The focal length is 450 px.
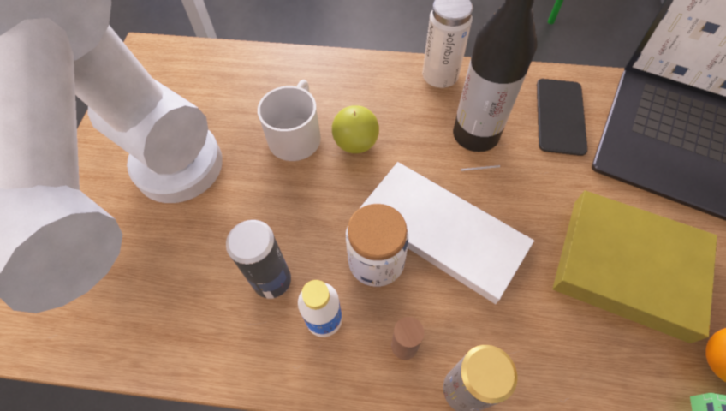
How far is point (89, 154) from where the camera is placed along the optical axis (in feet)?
2.372

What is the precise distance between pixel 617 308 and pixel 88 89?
0.674 meters

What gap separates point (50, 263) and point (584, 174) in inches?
26.85

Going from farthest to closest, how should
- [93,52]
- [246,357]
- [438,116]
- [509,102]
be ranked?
[438,116] > [509,102] > [246,357] > [93,52]

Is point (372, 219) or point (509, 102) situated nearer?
point (372, 219)

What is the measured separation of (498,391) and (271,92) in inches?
19.93

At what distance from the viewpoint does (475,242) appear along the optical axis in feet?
2.018

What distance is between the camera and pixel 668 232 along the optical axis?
0.601 m

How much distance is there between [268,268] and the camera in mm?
518

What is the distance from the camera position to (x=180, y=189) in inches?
25.61

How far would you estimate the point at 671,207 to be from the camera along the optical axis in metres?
0.660

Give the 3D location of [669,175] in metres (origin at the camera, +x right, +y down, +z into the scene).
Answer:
(0.456, -0.044, 0.672)

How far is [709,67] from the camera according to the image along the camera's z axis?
0.717 meters

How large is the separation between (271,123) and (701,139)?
67.4cm

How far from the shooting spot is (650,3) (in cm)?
202.0

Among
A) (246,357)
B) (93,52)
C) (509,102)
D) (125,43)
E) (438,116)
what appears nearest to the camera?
(93,52)

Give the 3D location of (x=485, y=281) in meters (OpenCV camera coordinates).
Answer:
(0.160, 0.099, 0.588)

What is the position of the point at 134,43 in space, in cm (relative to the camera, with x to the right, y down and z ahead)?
(-42.7, -30.4, 84.5)

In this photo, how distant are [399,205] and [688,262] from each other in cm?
37.9

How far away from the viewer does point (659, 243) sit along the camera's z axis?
593 mm

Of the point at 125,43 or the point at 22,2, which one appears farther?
the point at 125,43

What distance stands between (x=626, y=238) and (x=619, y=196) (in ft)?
0.322
